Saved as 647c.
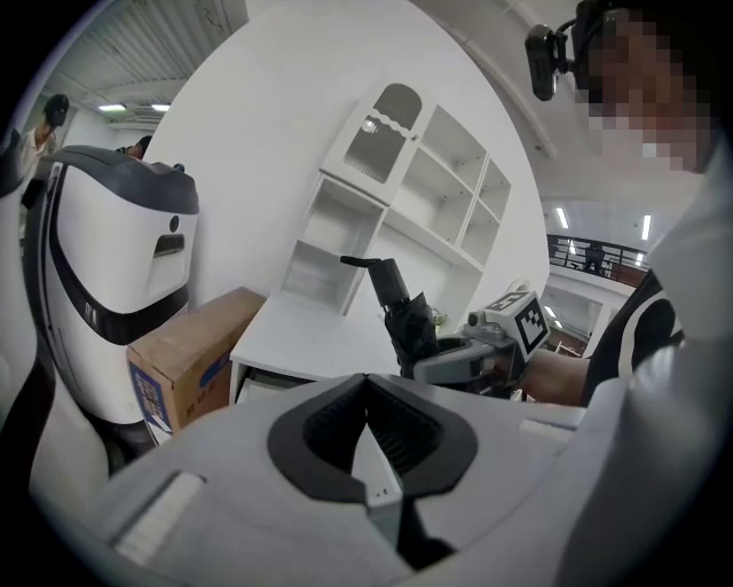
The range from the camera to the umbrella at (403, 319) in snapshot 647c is 0.19 metres.
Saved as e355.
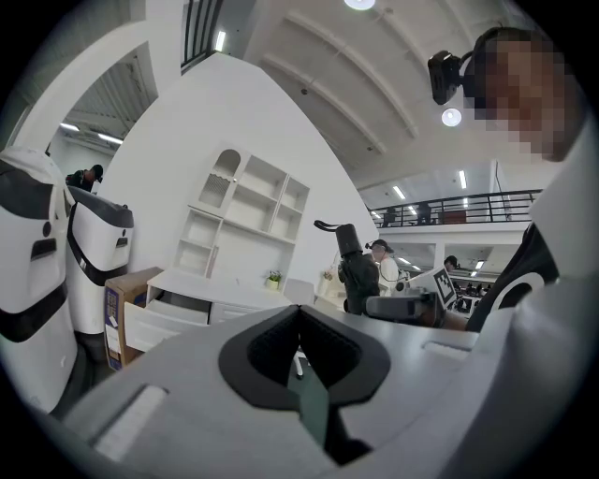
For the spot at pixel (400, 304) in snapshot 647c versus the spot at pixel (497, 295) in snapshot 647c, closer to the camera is the spot at pixel (400, 304) in snapshot 647c.
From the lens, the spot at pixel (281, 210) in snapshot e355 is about 1.50 metres away.
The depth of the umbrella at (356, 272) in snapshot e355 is 0.19 metres.
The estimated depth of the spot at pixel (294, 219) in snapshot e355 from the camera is 1.59 metres.
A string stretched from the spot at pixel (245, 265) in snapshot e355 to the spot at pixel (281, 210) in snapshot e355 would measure 0.70 metres.
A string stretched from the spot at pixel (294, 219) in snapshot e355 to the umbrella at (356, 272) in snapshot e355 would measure 1.43 metres.
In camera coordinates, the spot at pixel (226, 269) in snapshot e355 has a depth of 1.29 metres.
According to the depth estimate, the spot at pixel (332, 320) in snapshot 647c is 0.70 metres from the camera.
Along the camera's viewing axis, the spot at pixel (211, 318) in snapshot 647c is 0.44 metres out.
